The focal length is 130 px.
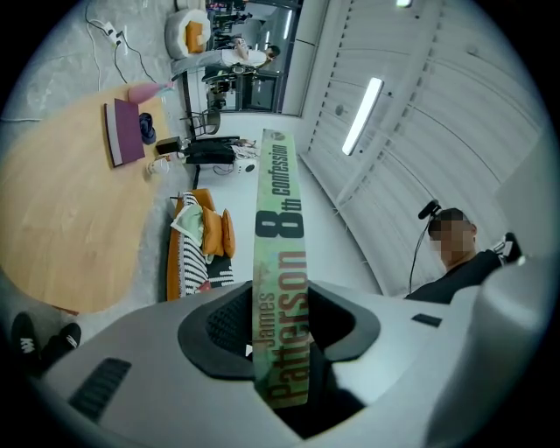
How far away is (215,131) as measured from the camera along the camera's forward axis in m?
2.264

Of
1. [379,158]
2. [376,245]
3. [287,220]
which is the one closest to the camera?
[287,220]

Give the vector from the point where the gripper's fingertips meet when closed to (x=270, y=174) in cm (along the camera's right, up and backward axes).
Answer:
(-1.4, 9.4, -0.5)

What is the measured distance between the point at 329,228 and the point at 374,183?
106.7 cm

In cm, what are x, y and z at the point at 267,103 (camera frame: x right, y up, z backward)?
(-23.2, 268.2, -246.8)

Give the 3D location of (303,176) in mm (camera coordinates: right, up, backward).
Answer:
(617, 1045, -3053)

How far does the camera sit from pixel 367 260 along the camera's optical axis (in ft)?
6.354

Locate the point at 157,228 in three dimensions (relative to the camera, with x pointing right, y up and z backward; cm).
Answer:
(-119.6, -9.1, -104.8)

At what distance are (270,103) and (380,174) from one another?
2.754 metres

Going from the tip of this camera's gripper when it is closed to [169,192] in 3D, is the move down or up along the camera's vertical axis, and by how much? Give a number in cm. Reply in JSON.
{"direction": "up", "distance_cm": 40.8}

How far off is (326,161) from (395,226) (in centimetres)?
198.1

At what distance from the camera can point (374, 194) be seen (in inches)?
71.24

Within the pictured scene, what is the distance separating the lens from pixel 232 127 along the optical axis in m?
2.455

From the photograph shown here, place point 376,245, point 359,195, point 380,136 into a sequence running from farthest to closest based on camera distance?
1. point 359,195
2. point 376,245
3. point 380,136

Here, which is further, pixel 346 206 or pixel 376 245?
pixel 346 206

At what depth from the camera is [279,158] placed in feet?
0.400

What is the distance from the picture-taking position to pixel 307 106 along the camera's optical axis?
2.460 meters

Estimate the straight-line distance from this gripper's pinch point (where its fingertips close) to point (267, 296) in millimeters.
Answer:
33

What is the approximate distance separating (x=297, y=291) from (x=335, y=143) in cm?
306.4

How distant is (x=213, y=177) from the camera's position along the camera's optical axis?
2.603m

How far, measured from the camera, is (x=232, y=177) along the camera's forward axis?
2.676m

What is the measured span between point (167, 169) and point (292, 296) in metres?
0.750

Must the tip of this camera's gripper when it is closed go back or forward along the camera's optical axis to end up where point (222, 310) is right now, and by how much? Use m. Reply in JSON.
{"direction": "back", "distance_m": 0.051}

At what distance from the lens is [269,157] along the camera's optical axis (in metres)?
0.122

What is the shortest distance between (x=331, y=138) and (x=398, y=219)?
208.5 cm

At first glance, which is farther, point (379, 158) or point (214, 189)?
point (214, 189)

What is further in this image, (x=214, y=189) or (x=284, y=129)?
(x=284, y=129)
